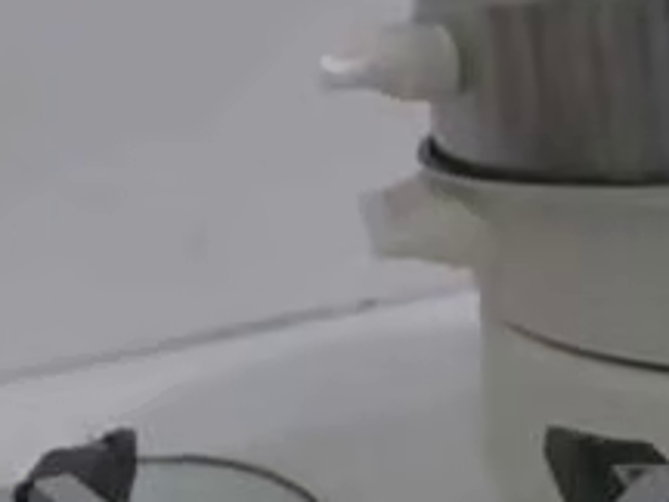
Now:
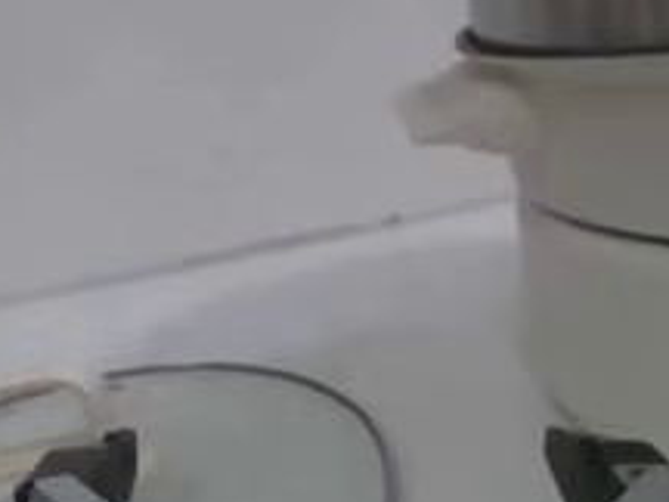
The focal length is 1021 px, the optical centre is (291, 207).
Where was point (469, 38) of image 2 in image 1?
[431, 149]
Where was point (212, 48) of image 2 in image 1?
[188, 134]
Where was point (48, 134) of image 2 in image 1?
[23, 215]
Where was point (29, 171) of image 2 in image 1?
[3, 251]
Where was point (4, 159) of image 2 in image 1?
out of view
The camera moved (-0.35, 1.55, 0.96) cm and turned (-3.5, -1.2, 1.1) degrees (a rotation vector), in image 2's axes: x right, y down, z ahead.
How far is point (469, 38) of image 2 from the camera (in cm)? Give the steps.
Match in image 1: (431, 149)
Lens distortion: small
Corrected for the turn = (431, 149) rotated by (3.5, 1.2, -1.1) degrees = (452, 83)
Disparity in y = 83 − 38 = 45 px
Pixels from centre = 83 − 207 = -124 px
Depth = (focal length × move down − pixels from centre × move ahead) ÷ disparity = (1021 × 1.55 − (-124) × 0.96) ÷ 45 = (1582.55 − (-119.04)) ÷ 45 = 1701.59 ÷ 45 = 37.8 cm
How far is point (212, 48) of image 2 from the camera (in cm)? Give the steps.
Match in image 1: (188, 134)
Lens distortion: small
Corrected for the turn = (188, 134) rotated by (3.5, 1.2, -1.1) degrees = (207, 73)
Disparity in y = 73 − 48 = 25 px
Pixels from centre = 73 − 207 = -134 px
Depth = (focal length × move down − pixels from centre × move ahead) ÷ disparity = (1021 × 1.55 − (-134) × 0.96) ÷ 25 = (1582.55 − (-128.64)) ÷ 25 = 1711.19 ÷ 25 = 68.4 cm
